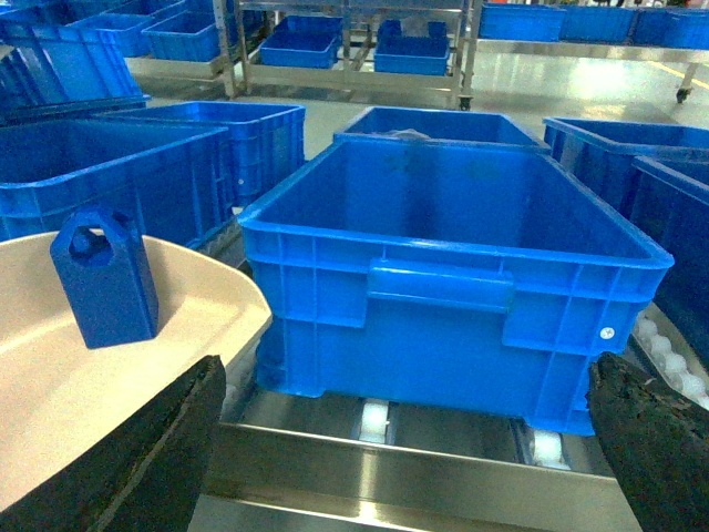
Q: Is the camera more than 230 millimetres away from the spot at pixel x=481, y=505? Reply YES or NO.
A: YES
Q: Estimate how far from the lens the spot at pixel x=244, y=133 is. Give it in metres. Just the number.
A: 0.80
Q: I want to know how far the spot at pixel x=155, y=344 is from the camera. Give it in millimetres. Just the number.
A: 326
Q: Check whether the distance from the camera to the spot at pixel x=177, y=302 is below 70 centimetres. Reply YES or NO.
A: YES
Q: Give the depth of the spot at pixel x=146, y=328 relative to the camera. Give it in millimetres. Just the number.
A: 325
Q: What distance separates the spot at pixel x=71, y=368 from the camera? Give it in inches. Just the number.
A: 12
